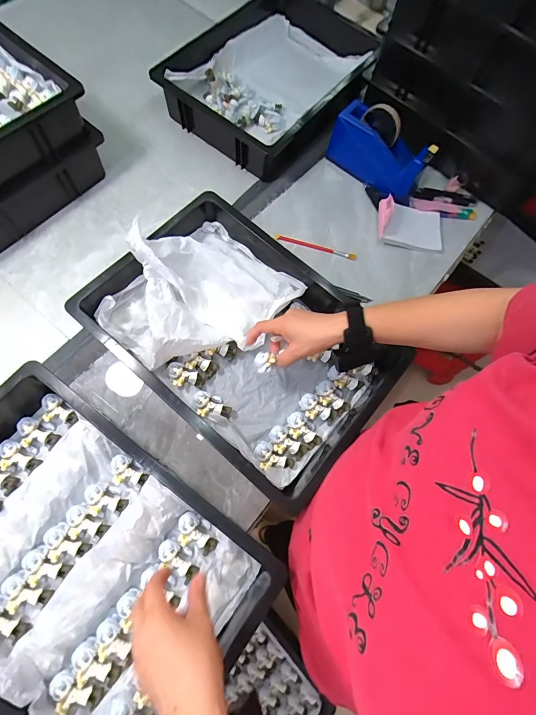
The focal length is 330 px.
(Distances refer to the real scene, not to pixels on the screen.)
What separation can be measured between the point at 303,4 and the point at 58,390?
896mm

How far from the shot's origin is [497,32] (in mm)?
471

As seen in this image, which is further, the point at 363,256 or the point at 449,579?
the point at 363,256

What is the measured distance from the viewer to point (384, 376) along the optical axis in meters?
0.560

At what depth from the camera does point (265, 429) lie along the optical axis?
54.1 cm

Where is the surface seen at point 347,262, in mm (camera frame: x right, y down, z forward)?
(155, -184, 649)

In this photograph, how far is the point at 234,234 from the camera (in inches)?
23.84

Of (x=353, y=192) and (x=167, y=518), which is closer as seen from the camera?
(x=167, y=518)

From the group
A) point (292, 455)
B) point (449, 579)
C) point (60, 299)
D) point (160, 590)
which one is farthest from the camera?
point (60, 299)

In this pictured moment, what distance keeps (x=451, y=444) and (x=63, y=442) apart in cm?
51.2

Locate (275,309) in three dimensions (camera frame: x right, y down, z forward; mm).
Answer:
(11, -78, 540)

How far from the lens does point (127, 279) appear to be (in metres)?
0.534

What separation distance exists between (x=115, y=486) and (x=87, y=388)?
0.545 ft

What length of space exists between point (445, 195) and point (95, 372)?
73.5 centimetres

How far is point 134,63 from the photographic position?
815 mm

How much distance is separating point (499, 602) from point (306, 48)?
96.1cm

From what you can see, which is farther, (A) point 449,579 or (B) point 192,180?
(B) point 192,180

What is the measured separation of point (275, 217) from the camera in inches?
26.39

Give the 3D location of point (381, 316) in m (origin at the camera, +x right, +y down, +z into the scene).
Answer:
(0.140, -0.051, 0.414)

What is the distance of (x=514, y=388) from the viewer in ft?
0.722

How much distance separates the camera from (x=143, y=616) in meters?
0.305

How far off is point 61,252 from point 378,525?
0.682 meters

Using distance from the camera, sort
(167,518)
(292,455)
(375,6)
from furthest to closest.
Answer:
(375,6)
(292,455)
(167,518)
